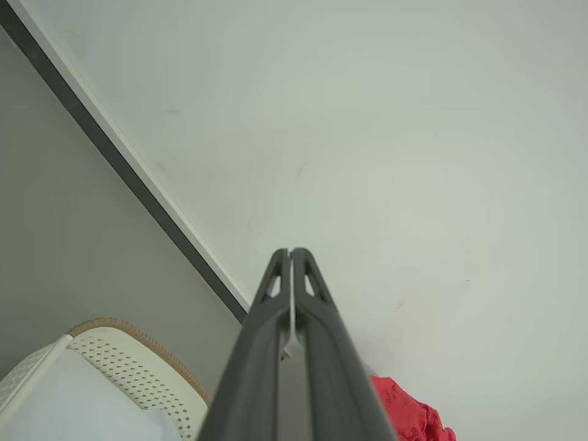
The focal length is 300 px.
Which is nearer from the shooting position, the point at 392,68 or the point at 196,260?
the point at 392,68

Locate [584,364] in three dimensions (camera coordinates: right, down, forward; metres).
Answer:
(0.786, 0.389, 0.778)

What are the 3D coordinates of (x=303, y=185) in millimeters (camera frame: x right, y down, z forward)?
(20, -71, 620)

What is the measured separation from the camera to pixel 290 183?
0.622 m

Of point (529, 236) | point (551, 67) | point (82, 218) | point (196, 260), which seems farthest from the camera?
point (196, 260)

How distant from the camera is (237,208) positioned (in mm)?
666

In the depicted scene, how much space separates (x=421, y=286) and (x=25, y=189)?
0.814 meters

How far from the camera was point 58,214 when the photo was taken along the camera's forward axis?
49.8cm

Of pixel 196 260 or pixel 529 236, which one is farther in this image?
pixel 196 260

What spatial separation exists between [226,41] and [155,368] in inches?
21.01

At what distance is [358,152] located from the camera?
57.4cm

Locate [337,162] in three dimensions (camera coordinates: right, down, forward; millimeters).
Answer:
(85, -113, 588)

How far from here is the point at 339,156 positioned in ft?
1.906

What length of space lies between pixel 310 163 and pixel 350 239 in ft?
0.651

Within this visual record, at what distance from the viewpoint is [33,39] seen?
1.710 ft

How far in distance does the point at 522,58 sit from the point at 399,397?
2.156 ft

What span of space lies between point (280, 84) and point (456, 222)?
442 mm

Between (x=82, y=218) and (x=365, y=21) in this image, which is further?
(x=82, y=218)

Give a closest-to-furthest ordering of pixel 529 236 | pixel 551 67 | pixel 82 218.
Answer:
pixel 551 67, pixel 82 218, pixel 529 236

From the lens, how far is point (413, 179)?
0.588 meters

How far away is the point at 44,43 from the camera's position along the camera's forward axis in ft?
1.705

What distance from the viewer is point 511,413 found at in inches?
36.53

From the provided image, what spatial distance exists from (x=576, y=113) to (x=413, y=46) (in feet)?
0.973
